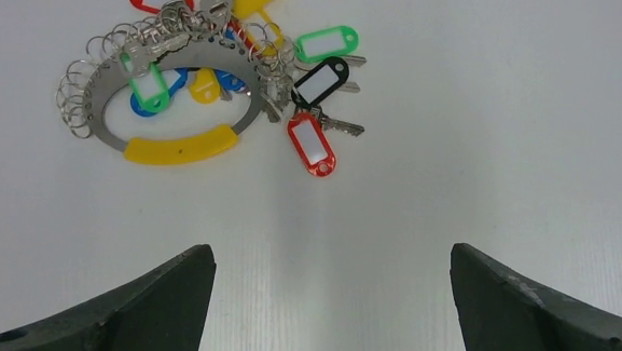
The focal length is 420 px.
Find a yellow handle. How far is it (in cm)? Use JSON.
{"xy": [198, 147], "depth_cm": 29.6}
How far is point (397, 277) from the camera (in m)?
0.299
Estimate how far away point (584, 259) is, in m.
0.303
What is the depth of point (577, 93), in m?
0.315
